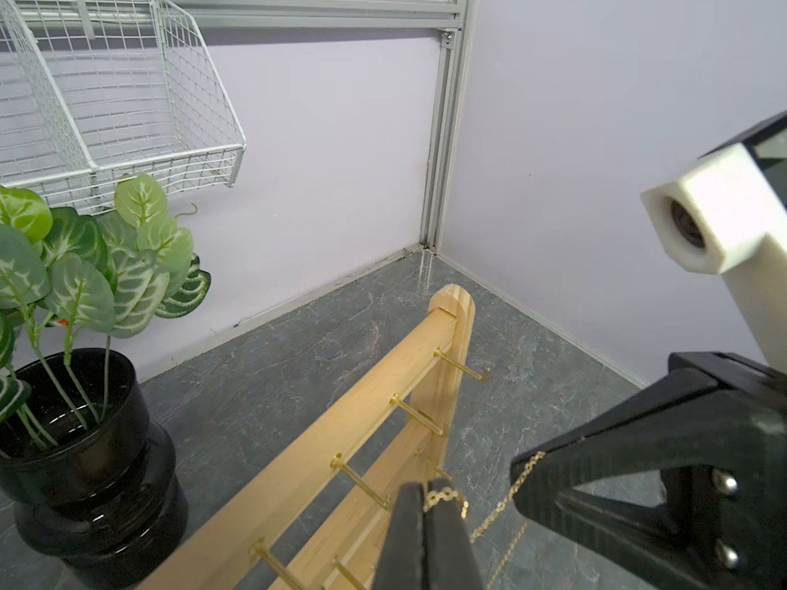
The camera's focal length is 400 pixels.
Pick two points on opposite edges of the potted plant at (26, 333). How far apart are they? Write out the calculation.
Physical size ~ 23.4 cm
Edge pixels: (26, 189), (26, 541)
Size in pixels = 541 - 189 = 352 px
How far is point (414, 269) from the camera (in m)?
0.77
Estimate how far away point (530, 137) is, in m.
0.66
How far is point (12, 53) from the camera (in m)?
0.34
